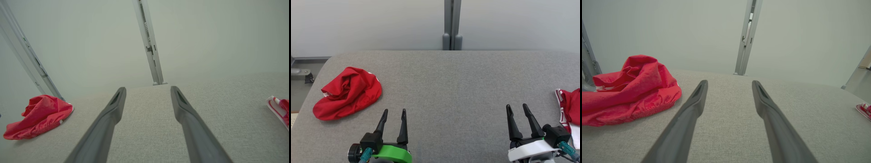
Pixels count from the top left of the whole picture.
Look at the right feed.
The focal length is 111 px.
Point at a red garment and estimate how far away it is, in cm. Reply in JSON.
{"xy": [627, 90], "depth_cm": 20.0}
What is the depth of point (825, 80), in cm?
91.0
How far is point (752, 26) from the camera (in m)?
0.69
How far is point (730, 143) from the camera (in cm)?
21.6
